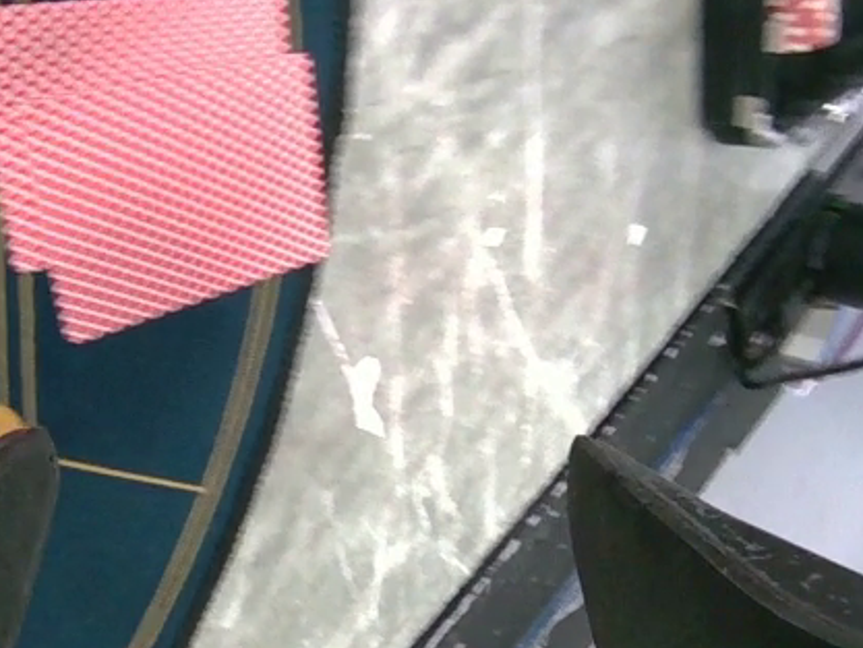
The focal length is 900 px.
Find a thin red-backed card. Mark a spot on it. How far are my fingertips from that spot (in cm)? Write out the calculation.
Where the fingertips would meet: pixel (306, 454), depth ≈ 14.9 cm
Thin red-backed card: pixel (160, 179), depth ≈ 24.2 cm
Ahead = object depth − fingertip depth = 24.2 − 14.9 = 9.3 cm
Right of the fingertips ≈ -4.3 cm
Down from the fingertips ≈ -6.3 cm
Total distance = √(ahead² + right² + down²) = √(9.3² + (-4.3)² + (-6.3)²) = 12.0 cm
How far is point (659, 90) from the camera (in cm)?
40.3
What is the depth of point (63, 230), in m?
0.227
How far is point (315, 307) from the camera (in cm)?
29.7
